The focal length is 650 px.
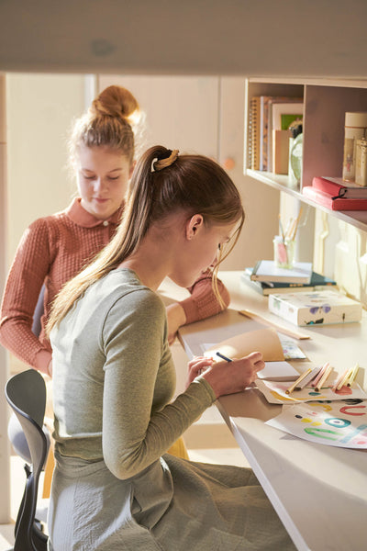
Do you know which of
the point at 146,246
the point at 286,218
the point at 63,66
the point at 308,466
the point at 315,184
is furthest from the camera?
the point at 286,218

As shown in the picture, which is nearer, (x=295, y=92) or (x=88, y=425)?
(x=88, y=425)

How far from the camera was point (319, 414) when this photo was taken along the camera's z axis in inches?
50.8

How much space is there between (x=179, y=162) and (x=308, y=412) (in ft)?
1.90

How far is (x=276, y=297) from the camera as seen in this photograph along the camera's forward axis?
201cm

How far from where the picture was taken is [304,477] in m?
1.05

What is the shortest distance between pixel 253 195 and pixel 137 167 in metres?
1.90

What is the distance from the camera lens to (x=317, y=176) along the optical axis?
1934mm

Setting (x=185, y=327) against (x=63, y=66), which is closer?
(x=63, y=66)

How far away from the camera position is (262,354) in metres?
1.57

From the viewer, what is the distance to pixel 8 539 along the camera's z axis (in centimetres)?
212

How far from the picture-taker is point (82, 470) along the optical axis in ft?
4.01

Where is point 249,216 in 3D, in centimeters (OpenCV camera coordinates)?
(33, -30, 323)

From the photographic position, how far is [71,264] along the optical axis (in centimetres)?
196

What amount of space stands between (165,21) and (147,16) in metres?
0.01

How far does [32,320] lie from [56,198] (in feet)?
5.84

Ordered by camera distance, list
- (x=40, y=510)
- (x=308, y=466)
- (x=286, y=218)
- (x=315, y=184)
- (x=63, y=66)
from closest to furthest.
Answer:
(x=63, y=66)
(x=308, y=466)
(x=315, y=184)
(x=40, y=510)
(x=286, y=218)

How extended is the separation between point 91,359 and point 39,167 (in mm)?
2612

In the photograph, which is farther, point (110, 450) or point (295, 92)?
point (295, 92)

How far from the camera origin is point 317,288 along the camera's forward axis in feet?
7.33

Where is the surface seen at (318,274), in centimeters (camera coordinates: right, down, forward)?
(50, -1, 240)

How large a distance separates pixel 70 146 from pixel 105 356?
1.09 meters

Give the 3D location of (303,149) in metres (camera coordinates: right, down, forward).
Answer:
(0.36, -0.38, 1.93)
